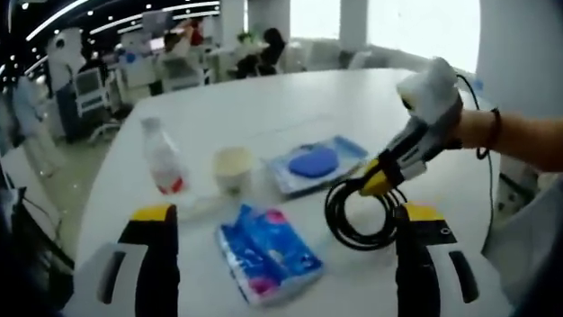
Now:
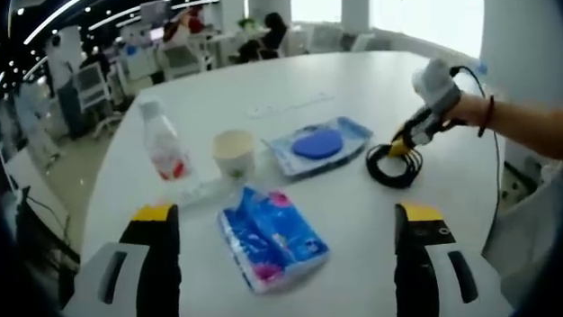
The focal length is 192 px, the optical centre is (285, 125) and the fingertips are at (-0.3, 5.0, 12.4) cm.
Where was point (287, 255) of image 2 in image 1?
[283, 270]
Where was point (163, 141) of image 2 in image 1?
[163, 156]
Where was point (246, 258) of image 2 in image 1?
[243, 273]
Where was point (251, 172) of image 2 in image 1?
[248, 189]
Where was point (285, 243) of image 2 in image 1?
[280, 259]
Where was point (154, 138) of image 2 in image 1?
[154, 152]
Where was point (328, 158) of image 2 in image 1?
[324, 176]
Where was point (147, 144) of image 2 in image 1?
[146, 156]
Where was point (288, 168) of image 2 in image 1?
[284, 186]
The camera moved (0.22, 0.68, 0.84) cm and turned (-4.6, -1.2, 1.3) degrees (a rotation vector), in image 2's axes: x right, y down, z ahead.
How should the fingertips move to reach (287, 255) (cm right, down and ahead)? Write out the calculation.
Same point in image 1: (283, 270)
Lens distortion: too large to triangulate
Depth ≈ 17.3 cm
Right of the camera ≈ 0.3 cm
Down from the camera ≈ 14.1 cm
From the fingertips = (right, down, depth) − fingertips = (0.3, 14.1, 17.3) − (-0.3, 5.0, 12.4) = (0.6, 9.1, 4.9) cm
Is that point where the fingertips would close? no
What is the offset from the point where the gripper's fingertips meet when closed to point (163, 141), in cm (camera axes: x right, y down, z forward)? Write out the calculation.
Same point in image 1: (163, 156)
Lens distortion: too large to triangulate
Depth ≈ 20.3 cm
Right of the camera ≈ -15.3 cm
Down from the camera ≈ 2.1 cm
From the fingertips = (right, down, depth) − fingertips = (-15.3, 2.1, 20.3) − (-0.3, 5.0, 12.4) = (-15.0, -2.9, 7.9) cm
Is that point where the fingertips would close? no
